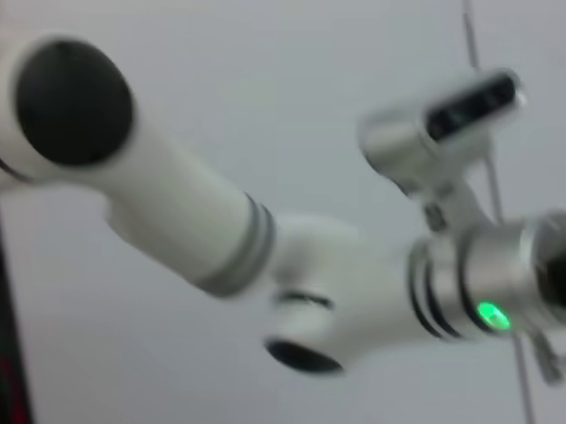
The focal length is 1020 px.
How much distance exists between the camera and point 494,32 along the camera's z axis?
81.3 centimetres

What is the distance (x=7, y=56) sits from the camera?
0.487 m

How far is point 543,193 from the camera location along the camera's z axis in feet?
2.676

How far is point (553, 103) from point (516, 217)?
0.318ft

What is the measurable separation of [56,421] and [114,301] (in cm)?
10.5

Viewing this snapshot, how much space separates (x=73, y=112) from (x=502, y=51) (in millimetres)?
435

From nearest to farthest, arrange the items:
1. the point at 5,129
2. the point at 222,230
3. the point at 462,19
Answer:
the point at 5,129 < the point at 222,230 < the point at 462,19

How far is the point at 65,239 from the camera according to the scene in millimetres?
838

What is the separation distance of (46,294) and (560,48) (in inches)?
17.92

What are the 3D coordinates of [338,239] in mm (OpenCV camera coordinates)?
(32, 16, 597)

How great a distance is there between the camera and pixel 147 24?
2.730ft

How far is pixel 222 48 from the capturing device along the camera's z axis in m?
0.830

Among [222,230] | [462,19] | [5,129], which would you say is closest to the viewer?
[5,129]

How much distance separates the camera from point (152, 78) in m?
0.834

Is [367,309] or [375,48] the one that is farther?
[375,48]

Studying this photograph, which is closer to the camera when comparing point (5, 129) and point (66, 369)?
point (5, 129)

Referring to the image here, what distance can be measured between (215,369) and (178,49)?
25.7 centimetres

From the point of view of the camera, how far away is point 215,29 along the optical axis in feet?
2.722

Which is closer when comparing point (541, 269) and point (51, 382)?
point (541, 269)

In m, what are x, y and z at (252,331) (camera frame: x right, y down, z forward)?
(-0.024, 0.097, 0.831)

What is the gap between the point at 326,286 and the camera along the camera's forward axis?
1.935 ft

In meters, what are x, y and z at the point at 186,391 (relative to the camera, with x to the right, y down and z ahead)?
(-0.076, 0.143, 0.835)

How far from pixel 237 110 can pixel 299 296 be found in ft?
0.893
